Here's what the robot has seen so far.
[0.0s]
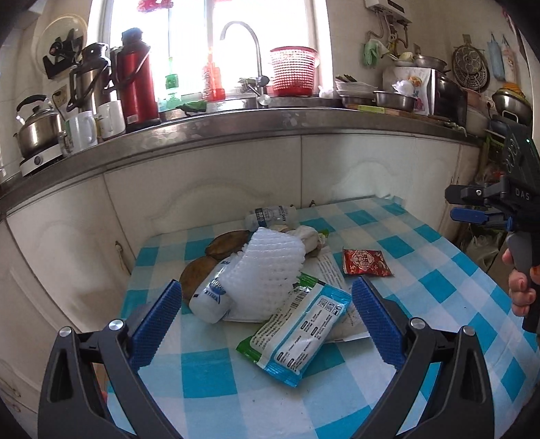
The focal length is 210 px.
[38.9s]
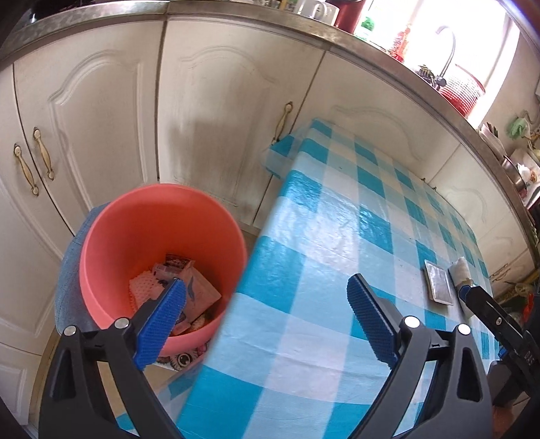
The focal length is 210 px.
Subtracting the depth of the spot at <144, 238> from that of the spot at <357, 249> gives -11.4 centimetres.
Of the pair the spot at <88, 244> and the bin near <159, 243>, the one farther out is the bin near <159, 243>.
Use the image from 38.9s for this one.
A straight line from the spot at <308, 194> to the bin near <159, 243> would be 28.8 centimetres long.
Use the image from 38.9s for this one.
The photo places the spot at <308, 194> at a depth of 23.5 centimetres.
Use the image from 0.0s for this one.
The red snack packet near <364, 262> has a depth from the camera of 28.2 centimetres.
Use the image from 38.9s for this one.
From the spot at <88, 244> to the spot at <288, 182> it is 25.2 centimetres.
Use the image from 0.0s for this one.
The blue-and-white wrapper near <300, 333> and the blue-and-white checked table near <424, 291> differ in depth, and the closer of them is the blue-and-white wrapper.
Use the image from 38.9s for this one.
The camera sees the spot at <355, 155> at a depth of 36.1 centimetres.
